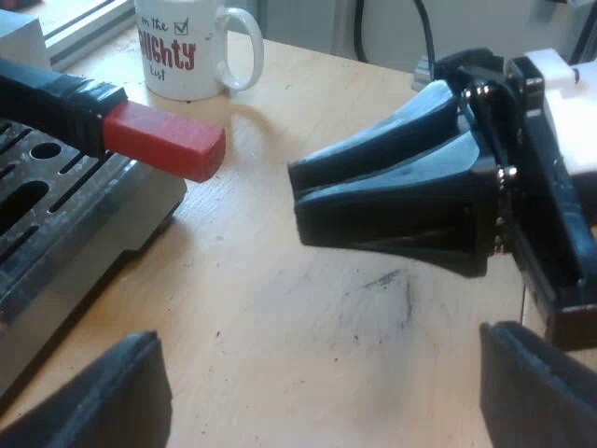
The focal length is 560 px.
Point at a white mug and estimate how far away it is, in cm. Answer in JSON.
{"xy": [183, 33], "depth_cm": 49.1}
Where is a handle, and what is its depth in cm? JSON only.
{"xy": [220, 16], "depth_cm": 49.7}
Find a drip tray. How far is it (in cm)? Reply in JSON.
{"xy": [76, 210], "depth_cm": 33.3}
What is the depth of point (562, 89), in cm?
19.6
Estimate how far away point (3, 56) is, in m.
0.437
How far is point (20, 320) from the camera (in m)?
0.286
